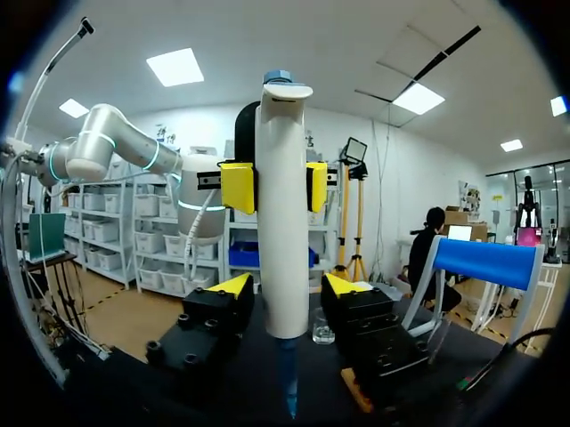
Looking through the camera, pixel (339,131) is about 251 cm away.
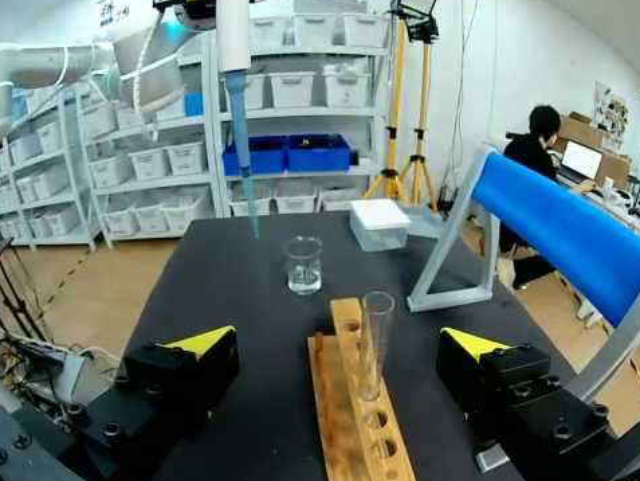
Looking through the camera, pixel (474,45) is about 187 cm away.
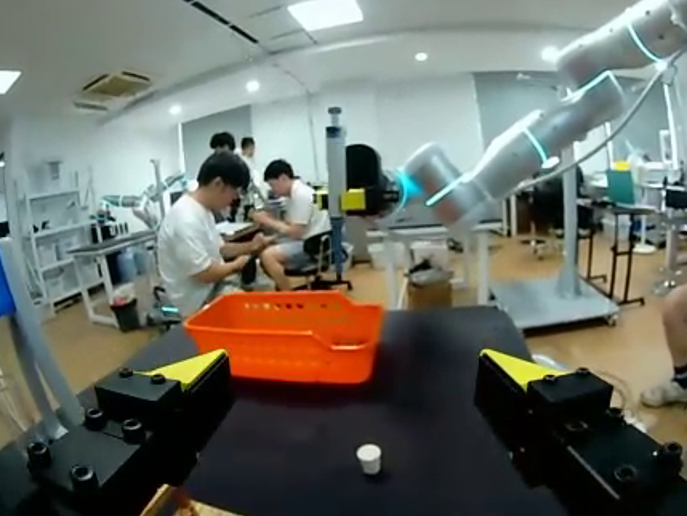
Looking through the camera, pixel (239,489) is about 27 cm away.
